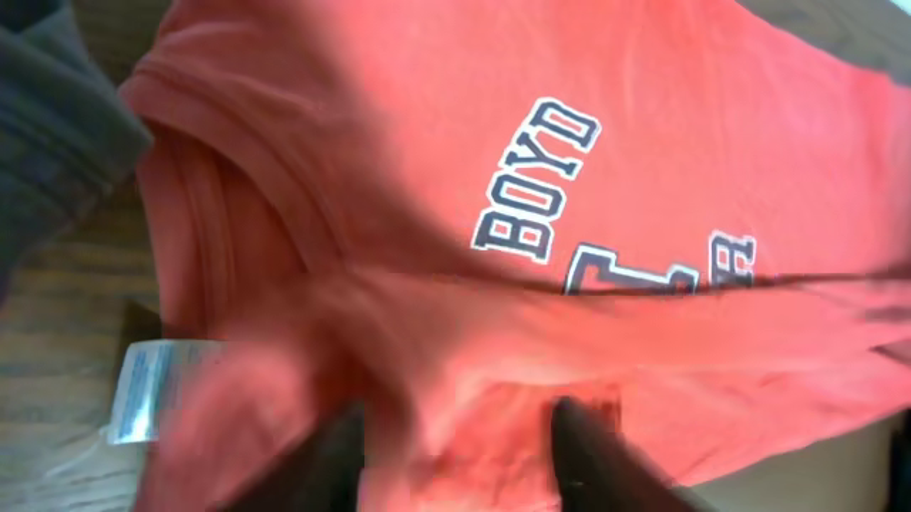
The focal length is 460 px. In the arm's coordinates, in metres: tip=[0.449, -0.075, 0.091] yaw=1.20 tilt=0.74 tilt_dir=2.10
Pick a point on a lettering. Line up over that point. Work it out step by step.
Lettering: pixel (528, 194)
Where the gripper would land: (334, 364)
Error right in the picture ≈ 0.096 m
Error up in the picture ≈ 0.079 m
Picture right, in the arm's axes = (cos(yaw), sin(yaw)) = (cos(1.20), sin(1.20)) = (0.362, 0.932)
Picture up, in the arm's axes = (-sin(yaw), cos(yaw)) = (-0.932, 0.362)
Move = error right * picture right + error up * picture up = 0.096 * (0.362, 0.932) + 0.079 * (-0.932, 0.362) = (-0.039, 0.118) m
New position = tip + move = (0.449, -0.075) + (-0.039, 0.118) = (0.410, 0.043) m
Length of the move = sqrt((-0.039)^2 + 0.118^2) = 0.124 m
Lined up before moving (within 0.02 m)? 0.124 >= 0.02, so no
